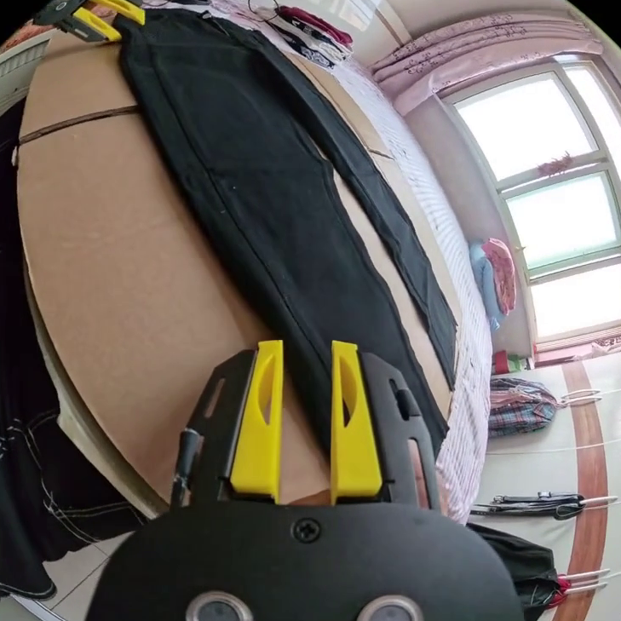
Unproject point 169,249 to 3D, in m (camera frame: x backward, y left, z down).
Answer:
(-0.168, 0.110, -0.051)

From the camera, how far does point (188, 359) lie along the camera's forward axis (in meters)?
0.158

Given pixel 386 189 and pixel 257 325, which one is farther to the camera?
pixel 386 189

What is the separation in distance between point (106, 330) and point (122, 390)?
1.63 inches

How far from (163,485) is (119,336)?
10.7cm

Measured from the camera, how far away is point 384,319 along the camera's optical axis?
13.44 inches

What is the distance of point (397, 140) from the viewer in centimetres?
114.1

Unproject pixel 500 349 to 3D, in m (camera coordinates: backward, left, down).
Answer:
(-2.198, -2.177, 0.373)

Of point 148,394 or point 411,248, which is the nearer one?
point 148,394

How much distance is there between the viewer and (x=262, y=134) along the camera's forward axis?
0.276 m

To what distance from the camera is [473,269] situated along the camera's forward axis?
5.366 ft

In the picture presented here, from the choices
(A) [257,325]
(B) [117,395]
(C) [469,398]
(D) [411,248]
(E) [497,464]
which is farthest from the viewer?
(E) [497,464]

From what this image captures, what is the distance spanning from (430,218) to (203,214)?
3.632 feet

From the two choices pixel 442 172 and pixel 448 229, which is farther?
pixel 442 172

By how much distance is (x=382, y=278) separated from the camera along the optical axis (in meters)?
0.372

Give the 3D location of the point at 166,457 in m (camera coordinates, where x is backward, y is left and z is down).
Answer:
(-0.124, 0.100, 0.097)

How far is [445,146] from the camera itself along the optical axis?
1.719m

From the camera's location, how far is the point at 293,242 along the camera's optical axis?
0.262 metres

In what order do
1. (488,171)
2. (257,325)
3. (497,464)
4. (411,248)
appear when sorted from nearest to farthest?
(257,325), (411,248), (497,464), (488,171)

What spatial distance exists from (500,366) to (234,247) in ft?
9.560

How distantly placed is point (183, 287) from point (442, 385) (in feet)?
1.804

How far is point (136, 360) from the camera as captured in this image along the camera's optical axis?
0.438 feet

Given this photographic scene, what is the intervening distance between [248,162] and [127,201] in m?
0.145
